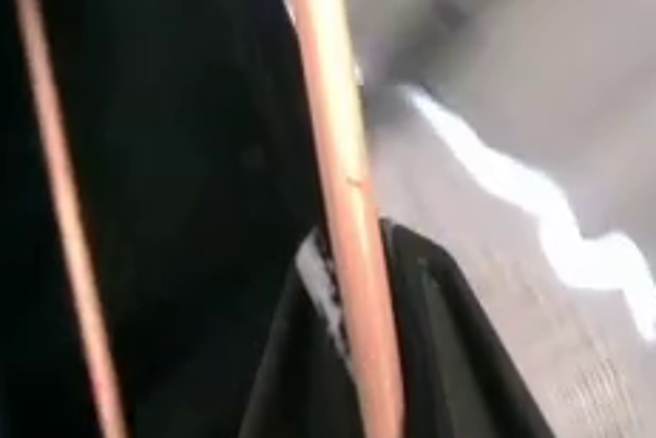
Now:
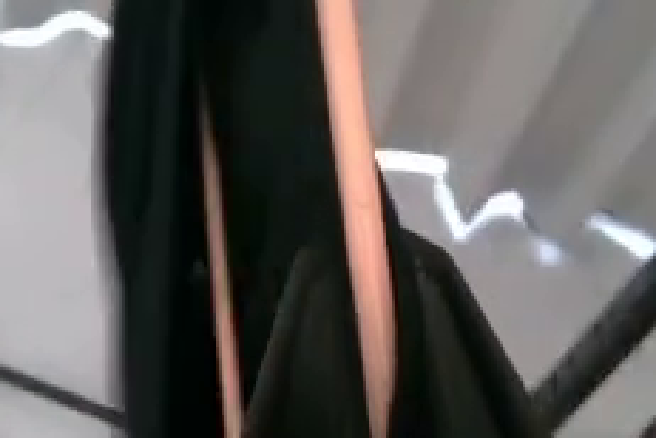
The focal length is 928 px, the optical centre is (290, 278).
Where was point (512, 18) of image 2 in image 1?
out of view
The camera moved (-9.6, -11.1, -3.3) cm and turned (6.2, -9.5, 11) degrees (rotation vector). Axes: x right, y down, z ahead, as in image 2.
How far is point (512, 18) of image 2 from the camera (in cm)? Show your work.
Match in image 1: out of view, so can't triangulate
Depth ≈ 128.5 cm
